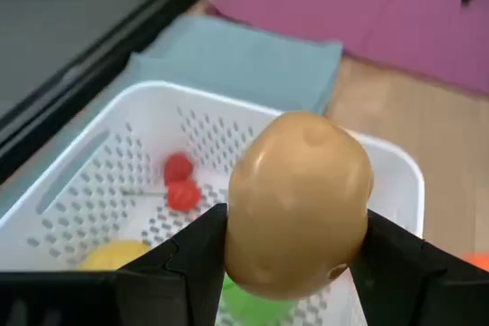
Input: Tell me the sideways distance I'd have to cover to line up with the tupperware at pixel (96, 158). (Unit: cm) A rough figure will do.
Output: Left 11 cm
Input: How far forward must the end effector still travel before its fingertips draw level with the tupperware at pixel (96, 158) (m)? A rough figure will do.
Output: 0.08 m
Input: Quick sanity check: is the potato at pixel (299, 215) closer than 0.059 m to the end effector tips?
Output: Yep
